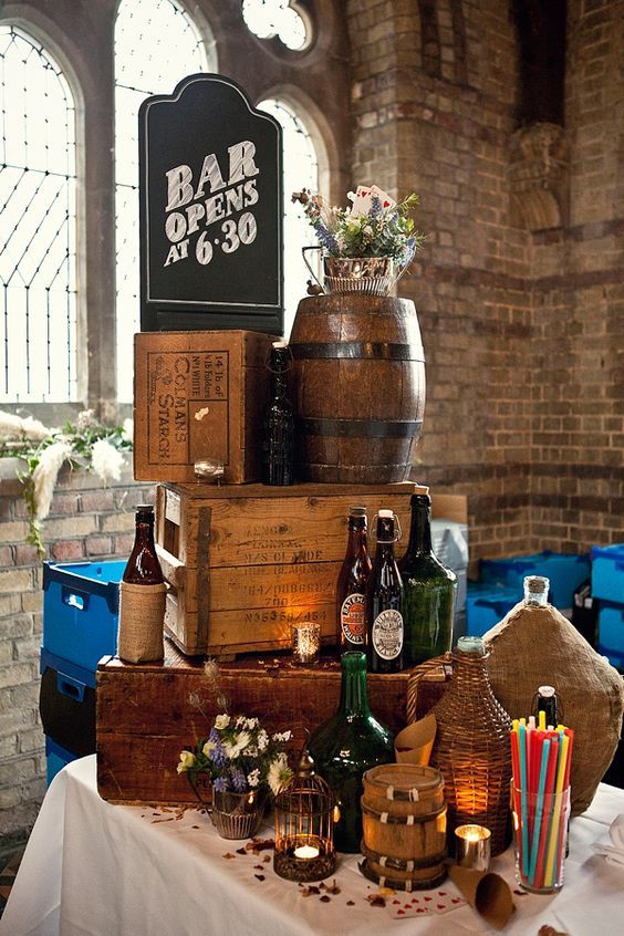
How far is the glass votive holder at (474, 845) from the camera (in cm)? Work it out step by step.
Endpoints: (472, 824), (472, 870)
Real size ≈ 7.0 cm
Apparent size = 870 - 824 = 46 px
Focal length ≈ 920 px
Distance from the camera = focal length · real size / apparent size = 920 · 7.0 / 46 = 140.0 cm
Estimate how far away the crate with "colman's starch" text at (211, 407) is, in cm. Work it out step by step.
Endpoints: (202, 331), (202, 481)
Real size ≈ 30.6 cm
Apparent size = 481 - 331 = 150 px
Distance from the camera = focal length · real size / apparent size = 920 · 30.6 / 150 = 187.7 cm
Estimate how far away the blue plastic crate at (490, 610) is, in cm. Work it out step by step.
Endpoints: (466, 597), (522, 597)
Real size ≈ 28.9 cm
Apparent size = 522 - 466 = 56 px
Distance from the camera = focal length · real size / apparent size = 920 · 28.9 / 56 = 474.8 cm
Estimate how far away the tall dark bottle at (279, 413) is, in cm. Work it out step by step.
Endpoints: (279, 341), (279, 486)
Real size ≈ 29.3 cm
Apparent size = 486 - 341 = 145 px
Distance from the camera = focal length · real size / apparent size = 920 · 29.3 / 145 = 185.9 cm
